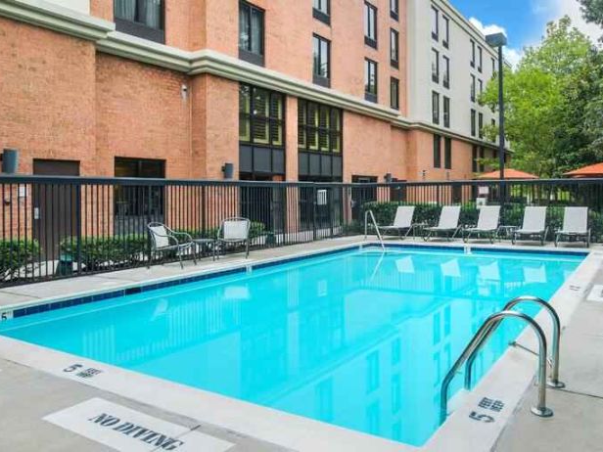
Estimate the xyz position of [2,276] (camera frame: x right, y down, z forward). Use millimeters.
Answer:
(-4148, 699, 7129)

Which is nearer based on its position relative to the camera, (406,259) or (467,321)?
(467,321)

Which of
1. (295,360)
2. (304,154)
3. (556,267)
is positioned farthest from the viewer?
(304,154)

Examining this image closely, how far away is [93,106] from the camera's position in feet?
38.2

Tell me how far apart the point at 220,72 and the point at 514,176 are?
12395 mm

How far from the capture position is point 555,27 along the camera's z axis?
26.9 metres

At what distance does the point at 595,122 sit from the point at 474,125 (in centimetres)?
1774

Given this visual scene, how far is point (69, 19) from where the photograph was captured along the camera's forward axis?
1092 centimetres

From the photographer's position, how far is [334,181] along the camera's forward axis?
1989 cm

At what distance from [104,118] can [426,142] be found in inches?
725

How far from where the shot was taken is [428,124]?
2612cm

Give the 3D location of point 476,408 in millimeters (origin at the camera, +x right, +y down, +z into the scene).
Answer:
(951, 993, 2700)

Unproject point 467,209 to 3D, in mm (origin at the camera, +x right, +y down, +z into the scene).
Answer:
(4554, -444, 13617)

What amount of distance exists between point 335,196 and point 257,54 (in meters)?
5.39

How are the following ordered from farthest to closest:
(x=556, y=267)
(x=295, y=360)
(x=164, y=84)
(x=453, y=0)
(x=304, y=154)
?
1. (x=453, y=0)
2. (x=304, y=154)
3. (x=164, y=84)
4. (x=556, y=267)
5. (x=295, y=360)

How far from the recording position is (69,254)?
26.5ft

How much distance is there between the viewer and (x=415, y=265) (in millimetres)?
10203

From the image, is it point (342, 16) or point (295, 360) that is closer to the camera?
point (295, 360)

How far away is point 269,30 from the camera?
16.4 m

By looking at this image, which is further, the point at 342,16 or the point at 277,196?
the point at 342,16

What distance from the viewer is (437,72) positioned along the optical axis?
27866 mm

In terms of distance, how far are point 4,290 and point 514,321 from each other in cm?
631

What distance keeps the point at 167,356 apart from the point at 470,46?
33.4 m
